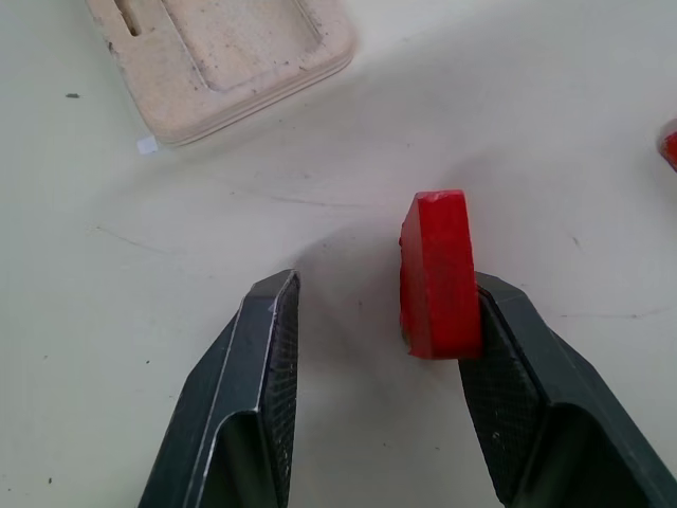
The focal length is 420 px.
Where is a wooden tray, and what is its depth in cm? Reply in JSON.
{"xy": [203, 62], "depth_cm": 11.5}
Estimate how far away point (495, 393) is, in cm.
7.2
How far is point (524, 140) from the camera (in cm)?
10.8
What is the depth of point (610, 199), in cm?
10.4
